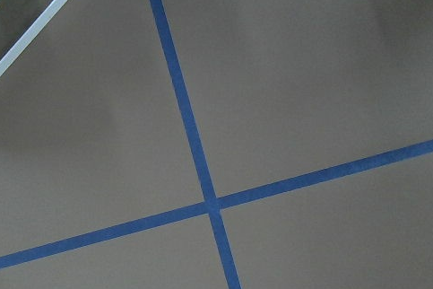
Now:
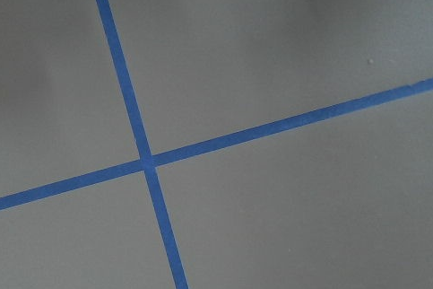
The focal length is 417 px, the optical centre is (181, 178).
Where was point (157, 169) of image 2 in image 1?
[221, 211]
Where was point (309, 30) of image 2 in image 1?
[383, 67]
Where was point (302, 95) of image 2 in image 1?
[374, 136]
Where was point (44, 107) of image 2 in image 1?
[110, 149]
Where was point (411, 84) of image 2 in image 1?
out of view
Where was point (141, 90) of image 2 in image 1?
[205, 131]
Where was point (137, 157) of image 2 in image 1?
[201, 200]
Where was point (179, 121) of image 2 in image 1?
[244, 163]
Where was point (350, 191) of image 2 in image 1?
[425, 237]
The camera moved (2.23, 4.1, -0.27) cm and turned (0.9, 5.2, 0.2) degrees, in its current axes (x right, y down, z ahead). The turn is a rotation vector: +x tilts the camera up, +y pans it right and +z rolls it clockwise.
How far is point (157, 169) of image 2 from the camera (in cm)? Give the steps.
Same point in image 1: (221, 211)
Lens distortion: small
With the camera's turn undone = (221, 211) rotated by (-0.9, -5.2, -0.2) degrees = (183, 217)
Parallax in y = 217 − 169 = 48 px
Pixels from centre = 217 − 178 = 39 px
Depth = (focal length × move down − pixels from centre × move ahead) ÷ parallax = (417 × 4.1 − 39 × (-0.27)) ÷ 48 = (1709.7 − (-10.53)) ÷ 48 = 1720.23 ÷ 48 = 35.8 cm
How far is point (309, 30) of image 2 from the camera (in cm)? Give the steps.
Same point in image 1: (383, 67)
Lens distortion: small
With the camera's turn undone = (383, 67) rotated by (-0.9, -5.2, -0.2) degrees = (337, 77)
Parallax in y = 77 − 30 = 47 px
Pixels from centre = 77 − 178 = -101 px
Depth = (focal length × move down − pixels from centre × move ahead) ÷ parallax = (417 × 4.1 − (-101) × (-0.27)) ÷ 47 = (1709.7 − 27.27) ÷ 47 = 1682.43 ÷ 47 = 35.8 cm
